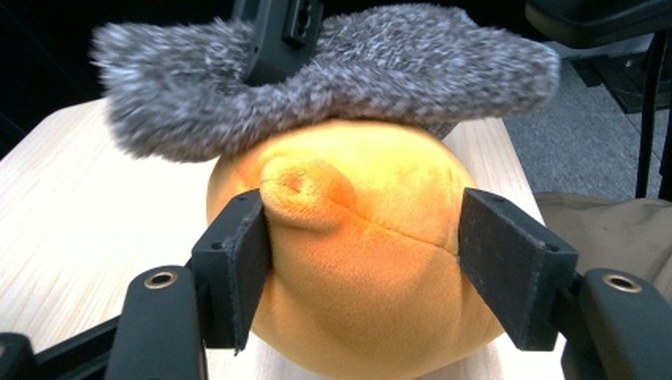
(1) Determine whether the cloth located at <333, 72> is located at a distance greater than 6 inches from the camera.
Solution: No
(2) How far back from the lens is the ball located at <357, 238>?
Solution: Approx. 3.5 inches
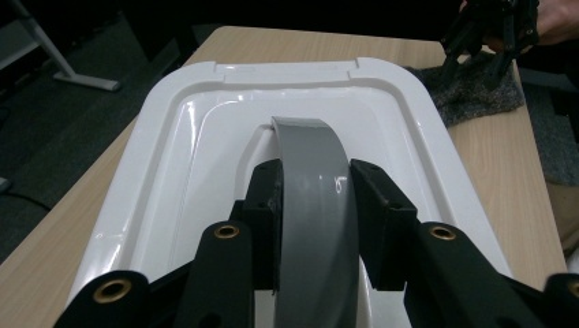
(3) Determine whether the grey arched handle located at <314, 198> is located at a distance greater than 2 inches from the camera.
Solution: Yes
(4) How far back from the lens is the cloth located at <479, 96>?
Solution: Approx. 16.5 inches
